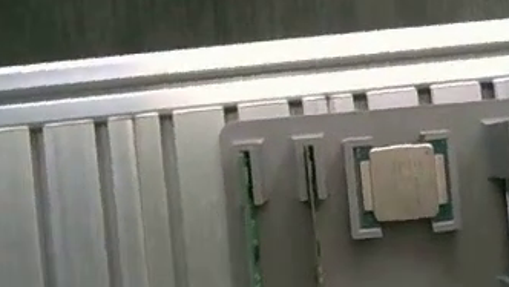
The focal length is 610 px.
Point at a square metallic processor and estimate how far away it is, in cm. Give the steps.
Pixel: (405, 186)
Edge pixels: (364, 185), (443, 179)
Span in pixels = sqrt((443 - 364)**2 + (185 - 179)**2) = 79 px
True span ~ 4.7 cm
Depth = focal length * true span / span in pixels = 610 * 4.7 / 79 = 36.3 cm
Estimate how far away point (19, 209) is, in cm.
36.1
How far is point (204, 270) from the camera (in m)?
0.363
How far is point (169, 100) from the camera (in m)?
0.368
